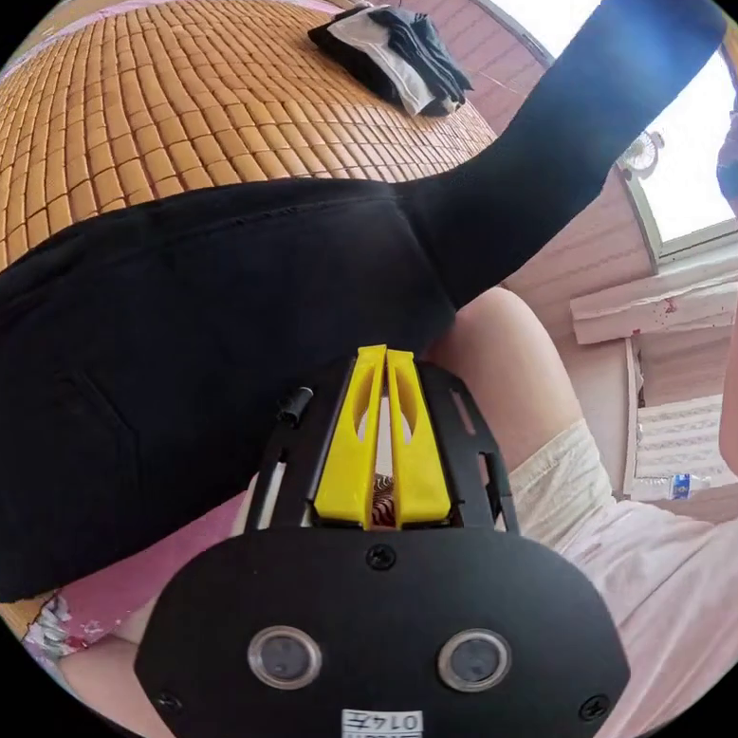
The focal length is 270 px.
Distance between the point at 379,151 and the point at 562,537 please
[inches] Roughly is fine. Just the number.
21
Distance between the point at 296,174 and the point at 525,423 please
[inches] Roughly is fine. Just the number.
15
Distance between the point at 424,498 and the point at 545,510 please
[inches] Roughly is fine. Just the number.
10
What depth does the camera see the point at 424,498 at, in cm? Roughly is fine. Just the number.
7
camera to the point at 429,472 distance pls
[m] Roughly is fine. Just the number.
0.07
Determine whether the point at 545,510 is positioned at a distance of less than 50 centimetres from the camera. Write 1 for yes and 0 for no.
1
